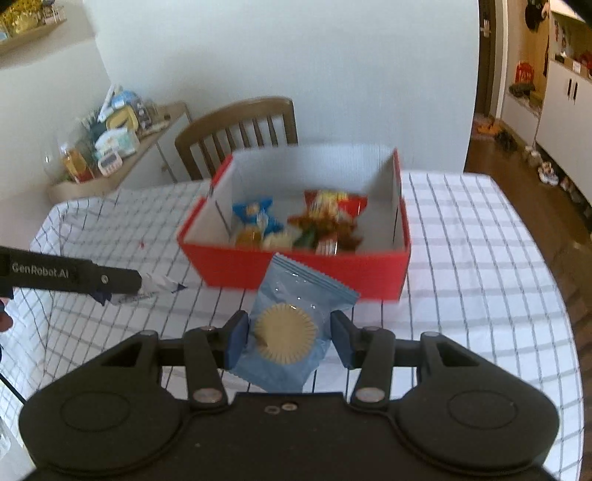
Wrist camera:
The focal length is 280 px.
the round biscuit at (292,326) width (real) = 3.2 cm
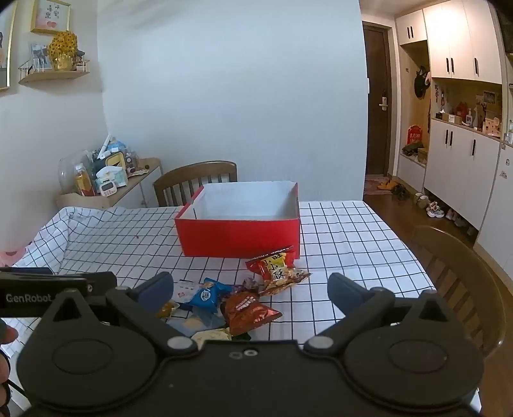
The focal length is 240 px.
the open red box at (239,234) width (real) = 27.7 cm
